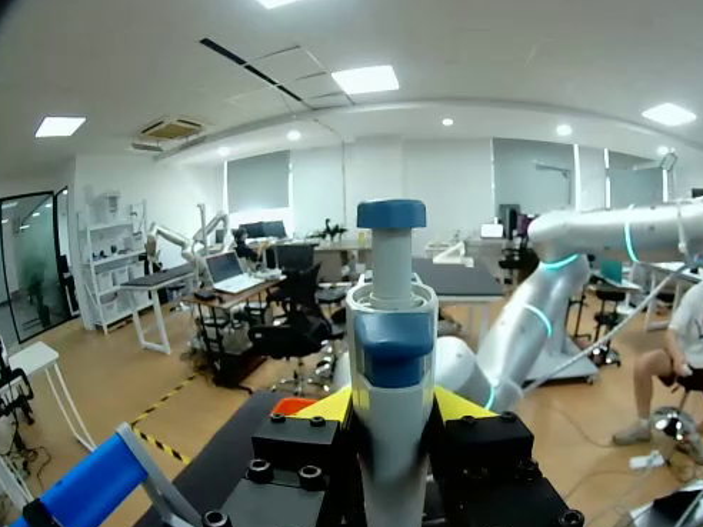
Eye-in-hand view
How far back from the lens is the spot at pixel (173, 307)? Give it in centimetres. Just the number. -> 424.6
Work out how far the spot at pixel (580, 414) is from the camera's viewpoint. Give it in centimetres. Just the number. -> 133.7
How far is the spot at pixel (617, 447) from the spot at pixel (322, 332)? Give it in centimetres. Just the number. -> 202.3
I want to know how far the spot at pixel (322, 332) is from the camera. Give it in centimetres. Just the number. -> 196.1
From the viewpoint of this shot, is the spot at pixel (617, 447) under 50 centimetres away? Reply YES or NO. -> NO
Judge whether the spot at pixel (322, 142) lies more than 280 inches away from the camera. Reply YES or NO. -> NO
